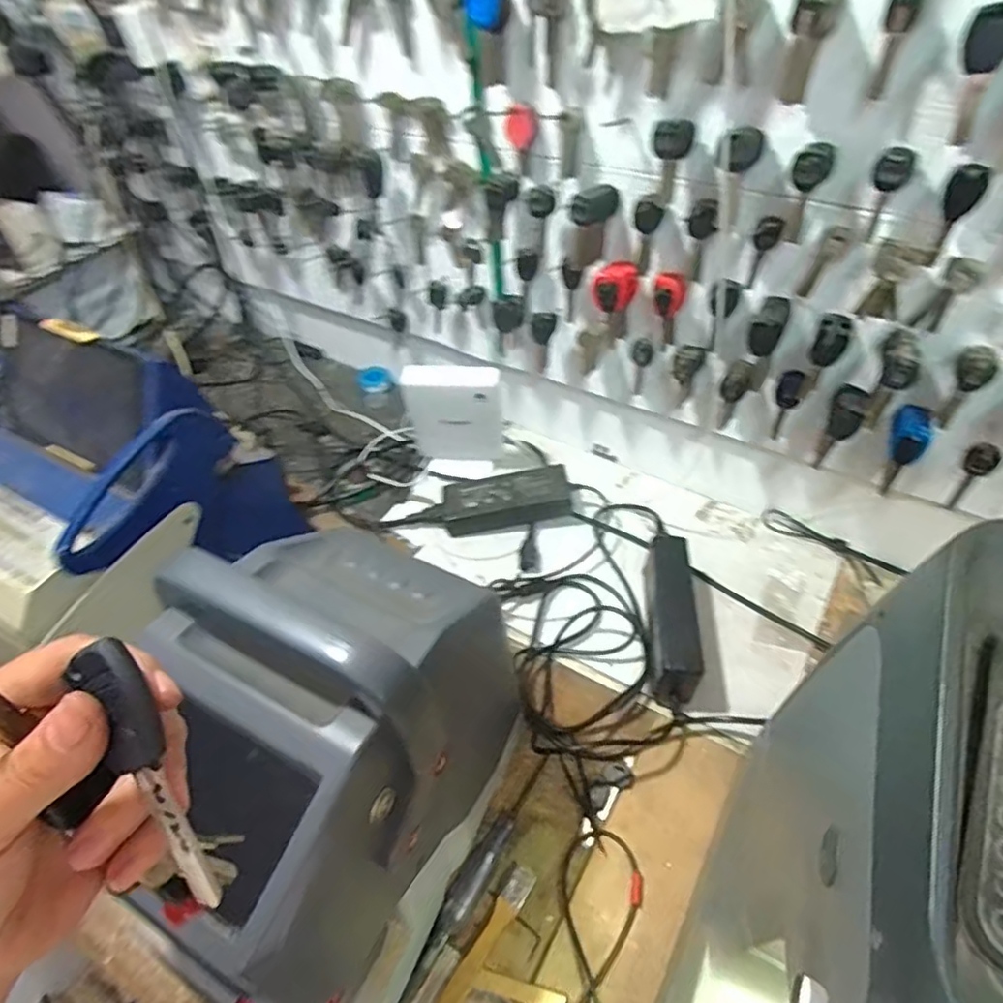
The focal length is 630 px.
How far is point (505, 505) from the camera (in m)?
0.803
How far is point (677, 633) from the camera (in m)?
0.668
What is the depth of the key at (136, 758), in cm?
18.0
